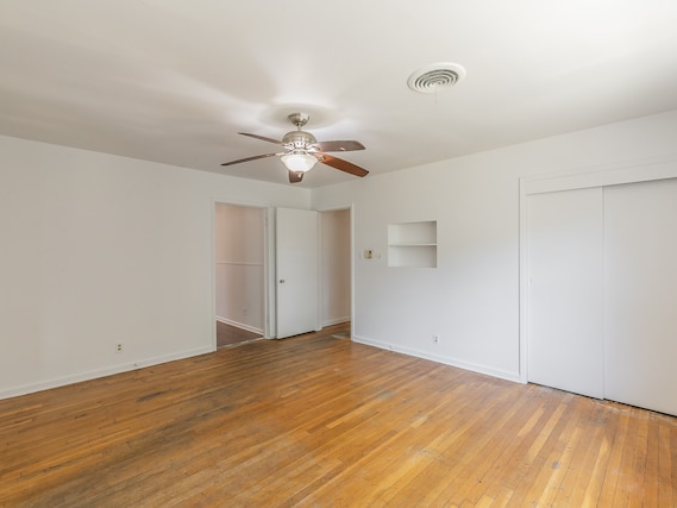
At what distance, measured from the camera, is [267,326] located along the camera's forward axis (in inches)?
207

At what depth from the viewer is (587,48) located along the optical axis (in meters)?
1.78

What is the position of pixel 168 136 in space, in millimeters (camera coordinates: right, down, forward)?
(-1605, -1114, 3142)

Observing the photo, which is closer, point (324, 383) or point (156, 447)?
point (156, 447)

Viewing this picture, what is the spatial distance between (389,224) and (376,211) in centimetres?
29

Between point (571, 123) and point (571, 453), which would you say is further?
point (571, 123)

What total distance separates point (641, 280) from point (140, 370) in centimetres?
516

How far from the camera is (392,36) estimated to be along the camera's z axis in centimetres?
168

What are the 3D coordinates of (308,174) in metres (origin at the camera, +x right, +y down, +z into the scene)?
(-0.42, -1.14, 4.70)

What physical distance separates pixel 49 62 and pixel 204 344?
348 cm

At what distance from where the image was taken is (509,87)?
2201mm

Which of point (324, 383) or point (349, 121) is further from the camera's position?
point (324, 383)

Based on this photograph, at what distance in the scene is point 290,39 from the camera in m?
1.72

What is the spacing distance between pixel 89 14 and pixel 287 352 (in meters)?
3.86

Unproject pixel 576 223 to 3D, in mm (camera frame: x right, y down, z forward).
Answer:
(2254, -295, 3088)

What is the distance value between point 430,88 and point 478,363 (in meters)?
2.96

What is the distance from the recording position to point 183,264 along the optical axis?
4.36m

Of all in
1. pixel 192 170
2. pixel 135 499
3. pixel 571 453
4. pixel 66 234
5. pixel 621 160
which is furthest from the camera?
pixel 192 170

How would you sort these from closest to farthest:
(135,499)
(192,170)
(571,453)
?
(135,499) → (571,453) → (192,170)

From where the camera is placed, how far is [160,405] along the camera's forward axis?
3.01 metres

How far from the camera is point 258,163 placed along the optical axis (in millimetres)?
4098

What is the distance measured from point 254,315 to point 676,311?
5.19 m

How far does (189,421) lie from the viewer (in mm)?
2693
